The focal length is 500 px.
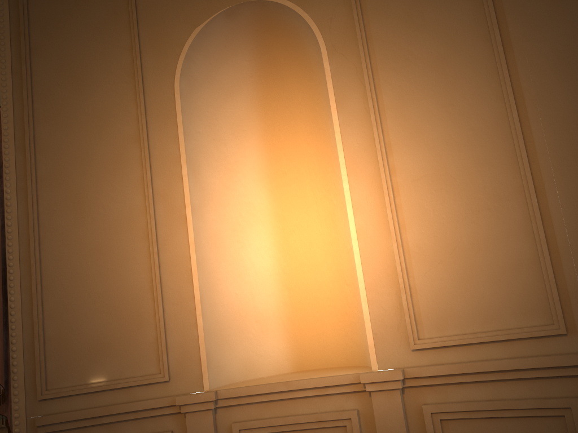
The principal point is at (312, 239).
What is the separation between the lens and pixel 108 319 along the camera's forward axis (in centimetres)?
281

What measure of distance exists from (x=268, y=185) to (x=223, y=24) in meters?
1.05

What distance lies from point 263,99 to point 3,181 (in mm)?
1658

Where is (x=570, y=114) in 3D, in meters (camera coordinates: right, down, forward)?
(1.12, -0.54, 2.18)

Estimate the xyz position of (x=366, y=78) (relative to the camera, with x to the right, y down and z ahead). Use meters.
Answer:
(0.29, -0.87, 2.71)

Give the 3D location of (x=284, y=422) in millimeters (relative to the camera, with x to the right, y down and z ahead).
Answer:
(-143, 957, 2622)

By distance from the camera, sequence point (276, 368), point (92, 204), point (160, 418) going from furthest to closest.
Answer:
1. point (276, 368)
2. point (92, 204)
3. point (160, 418)

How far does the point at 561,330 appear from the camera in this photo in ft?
7.01

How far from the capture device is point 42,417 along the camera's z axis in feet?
8.67

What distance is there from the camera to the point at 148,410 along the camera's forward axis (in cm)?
271

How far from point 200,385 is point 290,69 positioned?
81.8 inches

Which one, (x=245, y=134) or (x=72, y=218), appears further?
(x=245, y=134)

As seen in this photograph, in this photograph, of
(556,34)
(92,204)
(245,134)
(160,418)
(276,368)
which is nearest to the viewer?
(556,34)

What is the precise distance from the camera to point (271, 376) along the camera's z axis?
10.1ft

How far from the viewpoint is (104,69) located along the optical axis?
10.1 ft

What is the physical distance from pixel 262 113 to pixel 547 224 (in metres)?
1.99

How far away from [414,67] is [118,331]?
2.16 m

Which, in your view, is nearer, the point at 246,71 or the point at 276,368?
the point at 276,368

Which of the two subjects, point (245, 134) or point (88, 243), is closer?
point (88, 243)

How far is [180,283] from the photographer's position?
285cm

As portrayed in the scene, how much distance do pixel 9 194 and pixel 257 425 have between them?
6.30 feet

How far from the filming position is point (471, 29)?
8.09ft

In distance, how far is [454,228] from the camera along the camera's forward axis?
2441 millimetres
